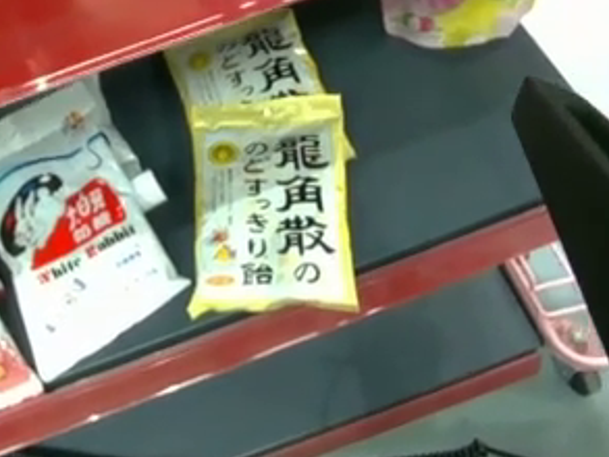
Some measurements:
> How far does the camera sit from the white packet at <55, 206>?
576 mm
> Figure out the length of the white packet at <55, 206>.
177 mm
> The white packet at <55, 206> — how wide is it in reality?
118 mm
